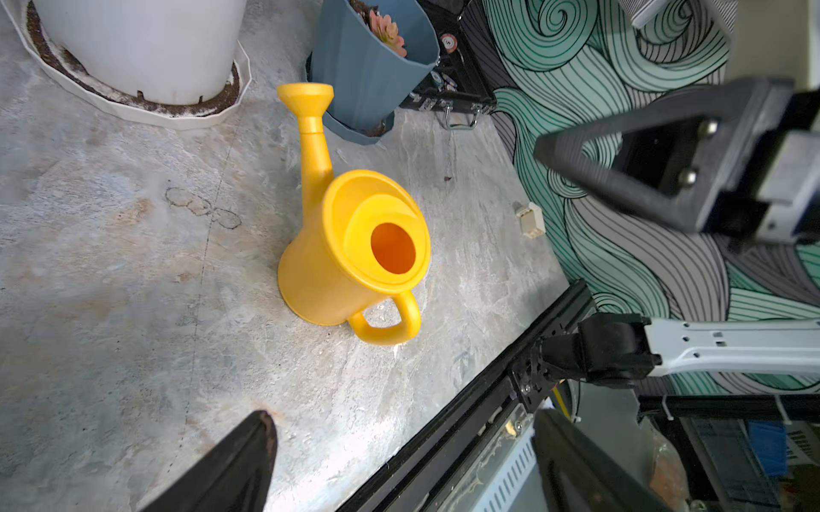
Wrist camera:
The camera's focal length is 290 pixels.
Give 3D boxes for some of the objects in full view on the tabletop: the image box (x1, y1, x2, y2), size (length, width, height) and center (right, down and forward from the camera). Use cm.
1. yellow watering can: [277, 83, 431, 345]; [18.8, 7.9, 12.8]; [-6.9, -0.8, 24.4] cm

